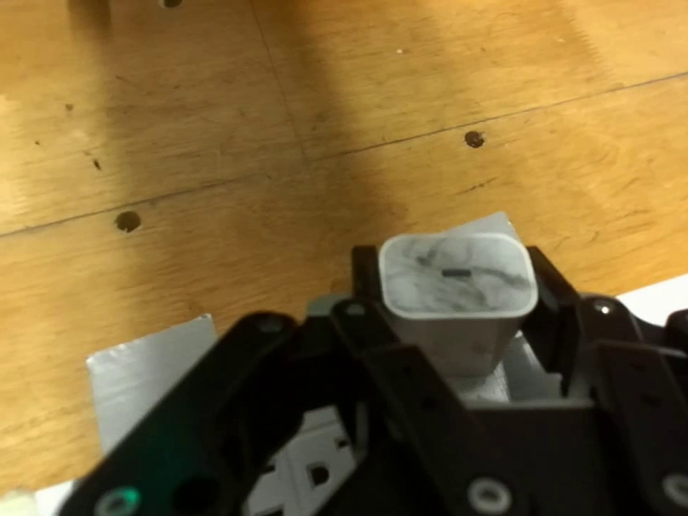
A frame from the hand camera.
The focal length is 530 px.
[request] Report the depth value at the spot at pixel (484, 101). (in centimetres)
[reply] 26.1 cm.
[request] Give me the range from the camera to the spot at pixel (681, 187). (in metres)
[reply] 0.234 m.
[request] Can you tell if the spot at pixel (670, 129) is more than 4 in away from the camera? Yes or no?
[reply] Yes.
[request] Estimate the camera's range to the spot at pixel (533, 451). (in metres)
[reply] 0.088 m.
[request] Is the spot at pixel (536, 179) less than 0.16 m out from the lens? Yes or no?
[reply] No.
